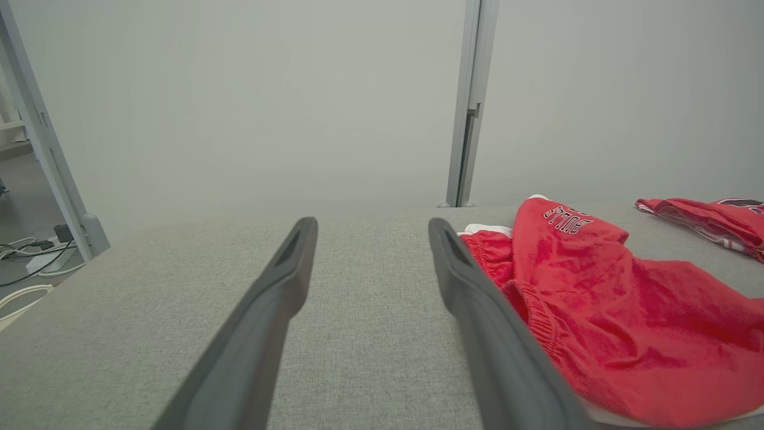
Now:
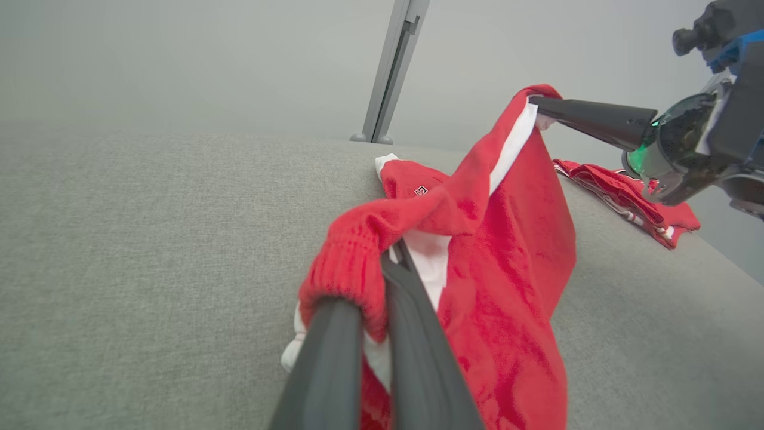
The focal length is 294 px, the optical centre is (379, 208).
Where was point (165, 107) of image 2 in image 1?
[300, 203]
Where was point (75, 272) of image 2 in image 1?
hidden
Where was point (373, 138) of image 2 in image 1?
[457, 204]
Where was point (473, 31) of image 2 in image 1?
[532, 103]
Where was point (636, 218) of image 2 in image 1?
[733, 244]
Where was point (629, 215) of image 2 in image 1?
[724, 242]
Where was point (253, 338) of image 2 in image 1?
[368, 325]
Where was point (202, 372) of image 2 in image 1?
[340, 341]
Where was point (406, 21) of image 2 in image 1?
[469, 109]
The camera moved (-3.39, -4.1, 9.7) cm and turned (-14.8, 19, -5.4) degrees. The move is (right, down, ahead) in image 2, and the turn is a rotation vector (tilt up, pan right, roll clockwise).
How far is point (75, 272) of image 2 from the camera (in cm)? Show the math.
Match in image 1: hidden, so can't triangulate
Estimated depth ≈ 16.3 cm
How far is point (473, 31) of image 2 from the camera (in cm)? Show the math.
Match in image 1: (532, 103)
Lens distortion: small
With the camera's turn undone = (532, 103) rotated by (14.8, -19, 5.4) degrees = (446, 37)
Disparity in x = 446 - 473 = -27 px
Pixels from centre = 446 - 379 = 67 px
Depth = (focal length · move right - pixels from centre · move ahead) / disparity = (294 · (-3.39) - 67 · 9.7) / (-27) = (-996.66 - 649.9) / (-27) = -1646.56 / (-27) = 61.0 cm
